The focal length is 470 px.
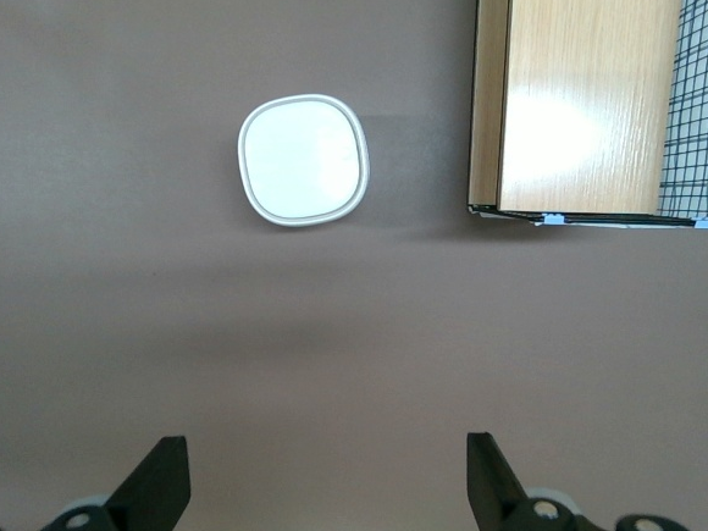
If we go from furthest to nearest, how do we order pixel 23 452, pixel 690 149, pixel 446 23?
pixel 23 452
pixel 446 23
pixel 690 149

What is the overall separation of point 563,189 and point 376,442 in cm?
43.2

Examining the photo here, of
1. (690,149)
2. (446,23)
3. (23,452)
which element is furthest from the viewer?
(23,452)

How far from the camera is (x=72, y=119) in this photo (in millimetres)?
616

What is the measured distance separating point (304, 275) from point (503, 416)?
1.132 feet

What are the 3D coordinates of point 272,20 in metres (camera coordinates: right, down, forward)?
(-0.101, -0.307, 0.588)

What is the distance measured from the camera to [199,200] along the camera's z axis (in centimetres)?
62.8

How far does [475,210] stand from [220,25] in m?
0.395

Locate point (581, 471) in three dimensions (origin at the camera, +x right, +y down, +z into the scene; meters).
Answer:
(0.331, 0.300, 0.670)

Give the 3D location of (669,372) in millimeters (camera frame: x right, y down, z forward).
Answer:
(441, 150, 643)

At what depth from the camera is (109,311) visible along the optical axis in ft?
2.154

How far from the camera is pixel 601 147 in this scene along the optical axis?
441 mm

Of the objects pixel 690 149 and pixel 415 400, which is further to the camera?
pixel 415 400

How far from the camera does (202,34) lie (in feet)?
1.948

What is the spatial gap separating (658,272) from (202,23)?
0.679 meters

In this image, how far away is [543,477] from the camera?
0.673 metres

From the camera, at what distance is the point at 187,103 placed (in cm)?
60.8

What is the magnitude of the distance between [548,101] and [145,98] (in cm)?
48.7

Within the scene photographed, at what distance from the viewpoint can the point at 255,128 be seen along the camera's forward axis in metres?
0.482

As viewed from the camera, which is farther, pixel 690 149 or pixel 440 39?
pixel 440 39

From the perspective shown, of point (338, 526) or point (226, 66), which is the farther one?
point (338, 526)

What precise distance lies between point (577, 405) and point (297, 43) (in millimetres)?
619

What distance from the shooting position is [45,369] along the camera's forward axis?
2.210ft
